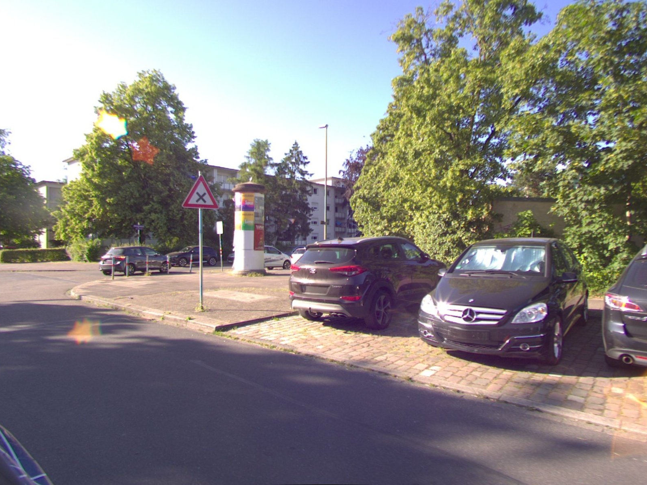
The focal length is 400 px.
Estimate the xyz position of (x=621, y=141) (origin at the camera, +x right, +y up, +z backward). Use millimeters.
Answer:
(7271, 2392, -9790)

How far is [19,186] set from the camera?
42779mm

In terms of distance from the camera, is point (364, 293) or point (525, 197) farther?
point (525, 197)

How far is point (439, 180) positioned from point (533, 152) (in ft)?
11.7

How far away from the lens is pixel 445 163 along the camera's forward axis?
13228mm

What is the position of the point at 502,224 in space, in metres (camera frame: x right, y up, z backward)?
(5.48, 0.53, -12.29)

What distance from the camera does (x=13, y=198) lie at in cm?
4125

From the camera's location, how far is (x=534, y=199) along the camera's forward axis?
1216 cm

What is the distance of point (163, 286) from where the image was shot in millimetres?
14180

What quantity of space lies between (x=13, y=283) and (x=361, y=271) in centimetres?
1712

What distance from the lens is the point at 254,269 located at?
60.5 feet

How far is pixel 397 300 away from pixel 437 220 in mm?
5785

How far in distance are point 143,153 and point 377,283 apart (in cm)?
3331

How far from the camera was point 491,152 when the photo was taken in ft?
43.7

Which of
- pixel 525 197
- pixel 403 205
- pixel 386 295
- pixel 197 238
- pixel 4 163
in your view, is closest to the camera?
pixel 386 295

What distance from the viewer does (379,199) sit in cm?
1700

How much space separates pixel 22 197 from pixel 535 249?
2004 inches

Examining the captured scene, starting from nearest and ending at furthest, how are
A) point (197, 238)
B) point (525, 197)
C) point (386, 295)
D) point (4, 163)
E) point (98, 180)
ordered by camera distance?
point (386, 295) < point (525, 197) < point (98, 180) < point (197, 238) < point (4, 163)

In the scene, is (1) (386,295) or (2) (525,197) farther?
(2) (525,197)

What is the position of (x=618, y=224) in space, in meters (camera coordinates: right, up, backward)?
(8.68, 0.51, -11.80)

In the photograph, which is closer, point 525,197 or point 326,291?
point 326,291

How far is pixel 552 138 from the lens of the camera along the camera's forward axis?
9075mm

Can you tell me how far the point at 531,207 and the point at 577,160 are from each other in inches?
135
